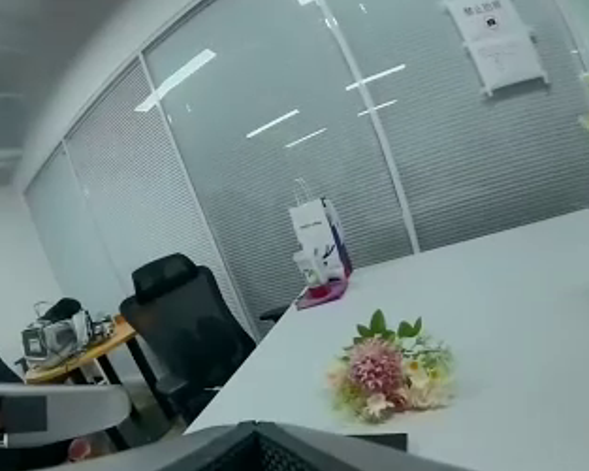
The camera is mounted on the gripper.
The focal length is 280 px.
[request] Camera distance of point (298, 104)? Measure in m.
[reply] 1.42 meters
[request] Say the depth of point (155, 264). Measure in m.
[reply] 1.30 meters
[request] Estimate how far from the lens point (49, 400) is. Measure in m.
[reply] 0.09 meters
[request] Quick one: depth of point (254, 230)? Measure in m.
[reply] 1.63 meters
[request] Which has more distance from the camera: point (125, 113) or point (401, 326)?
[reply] point (125, 113)
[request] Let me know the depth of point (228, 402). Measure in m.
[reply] 0.43 meters
